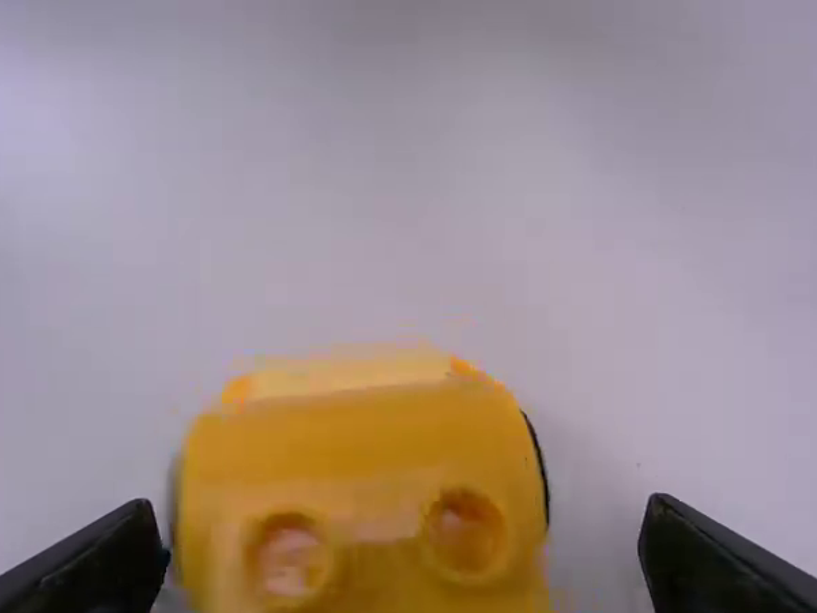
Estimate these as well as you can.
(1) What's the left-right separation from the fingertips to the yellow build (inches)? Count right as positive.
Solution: -0.2
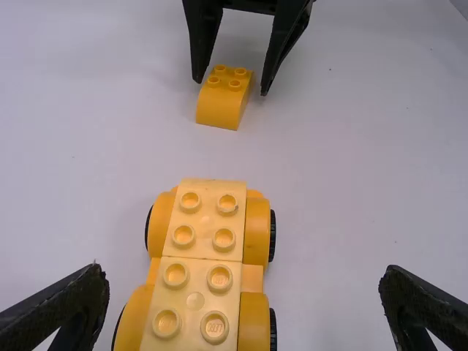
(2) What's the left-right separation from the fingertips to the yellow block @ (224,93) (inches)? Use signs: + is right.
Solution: -0.4
